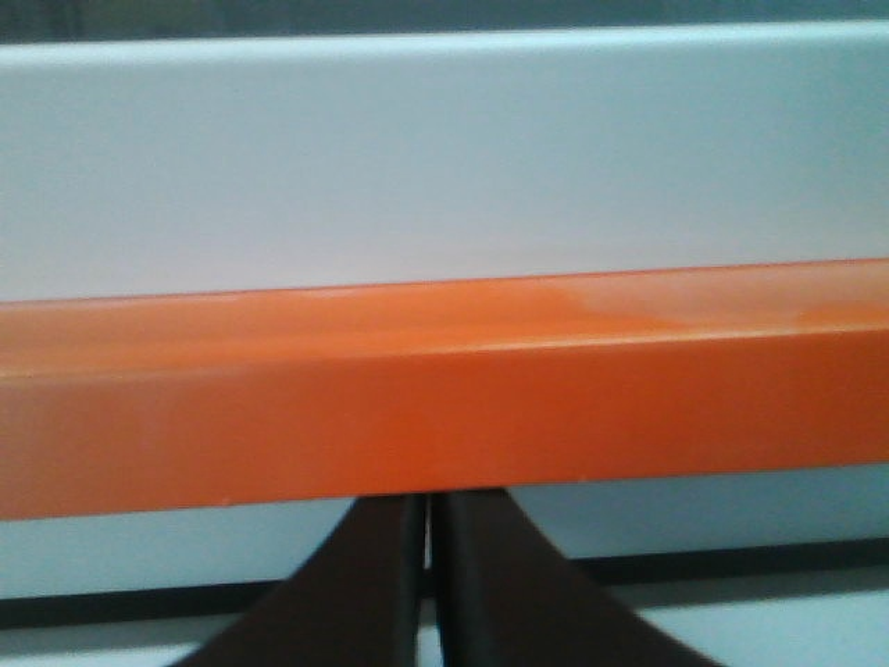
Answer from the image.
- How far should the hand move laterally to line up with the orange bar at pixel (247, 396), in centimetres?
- left: 2.4 centimetres
